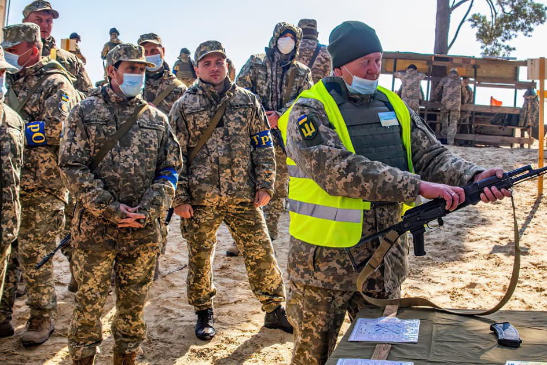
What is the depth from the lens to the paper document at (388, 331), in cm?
237.3
